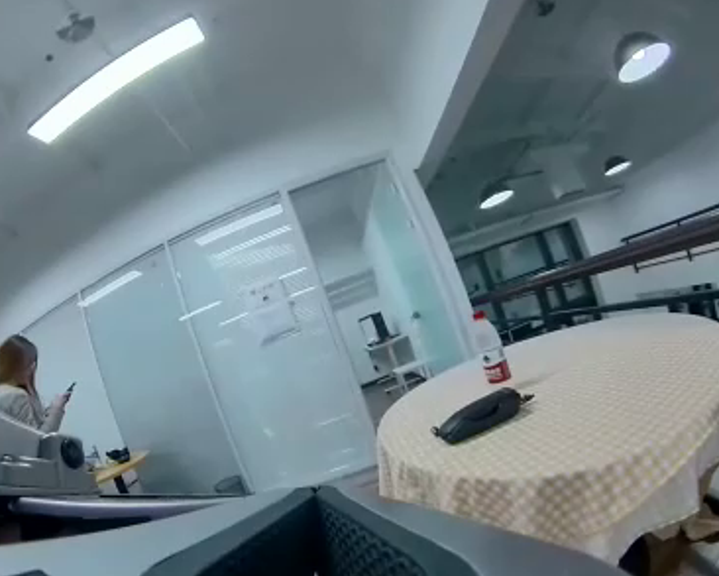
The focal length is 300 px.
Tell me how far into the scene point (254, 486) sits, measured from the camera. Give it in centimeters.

The camera is 194.9 centimeters from point (254, 486).

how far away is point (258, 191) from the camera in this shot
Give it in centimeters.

237.8 centimeters.

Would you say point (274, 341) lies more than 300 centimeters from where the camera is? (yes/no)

No.

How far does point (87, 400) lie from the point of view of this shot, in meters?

Somewhere near 1.938 meters.

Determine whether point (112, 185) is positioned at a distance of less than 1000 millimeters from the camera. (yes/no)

No.

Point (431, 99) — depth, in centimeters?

The depth is 185.5 centimeters.

